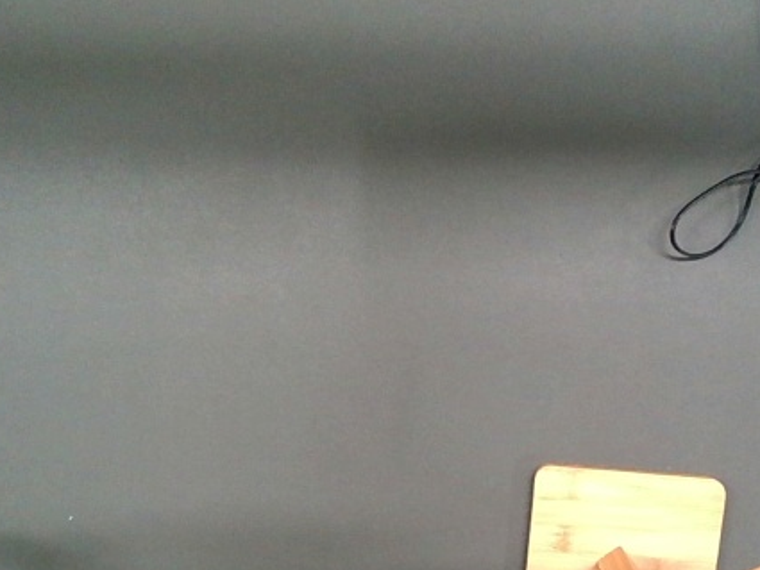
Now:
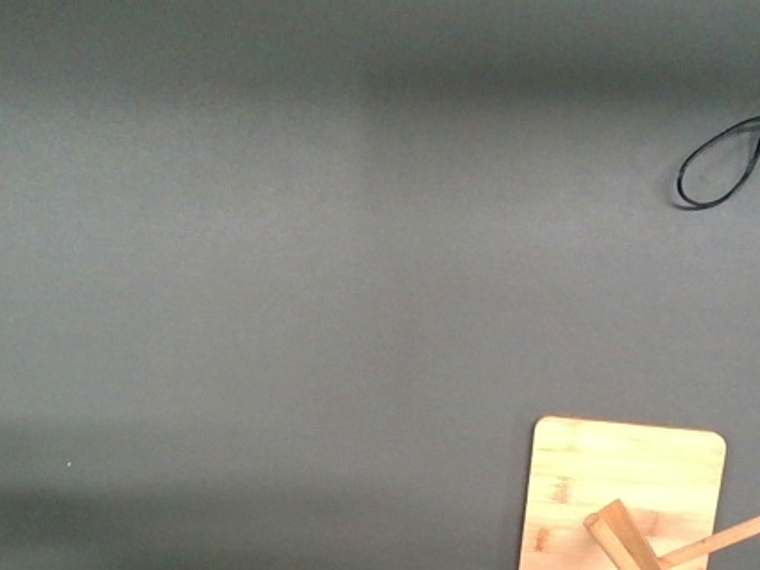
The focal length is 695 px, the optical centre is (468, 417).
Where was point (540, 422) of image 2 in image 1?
[541, 471]
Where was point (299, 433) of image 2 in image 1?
[300, 484]
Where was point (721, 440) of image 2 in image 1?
[721, 487]
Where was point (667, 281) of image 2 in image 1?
[663, 330]
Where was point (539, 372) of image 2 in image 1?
[538, 421]
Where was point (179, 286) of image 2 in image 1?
[181, 341]
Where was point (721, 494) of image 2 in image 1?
[722, 542]
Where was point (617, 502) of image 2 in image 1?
[619, 550]
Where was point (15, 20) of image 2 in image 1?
[26, 88]
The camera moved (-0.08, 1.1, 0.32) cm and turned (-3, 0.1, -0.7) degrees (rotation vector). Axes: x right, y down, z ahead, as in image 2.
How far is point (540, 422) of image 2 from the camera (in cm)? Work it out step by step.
In image 1: (541, 471)
Lens distortion: small
Corrected for the turn = (541, 471) rotated by (3, -0.1, 0.7) degrees = (539, 435)
Parallax in y = 435 - 422 = 13 px
Pixels from centre = 435 - 417 = 18 px
Depth = (focal length × move down - pixels from centre × move ahead) / parallax = (695 × 1.1 - 18 × 0.32) / 13 = (764.5 - 5.76) / 13 = 758.74 / 13 = 58.4 cm
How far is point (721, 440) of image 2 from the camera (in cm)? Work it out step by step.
In image 1: (721, 487)
Lens distortion: small
Corrected for the turn = (721, 487) rotated by (3, -0.1, 0.7) degrees = (718, 453)
Parallax in y = 453 - 440 = 13 px
Pixels from centre = 453 - 417 = 36 px
Depth = (focal length × move down - pixels from centre × move ahead) / parallax = (695 × 1.1 - 36 × 0.32) / 13 = (764.5 - 11.52) / 13 = 752.98 / 13 = 57.9 cm
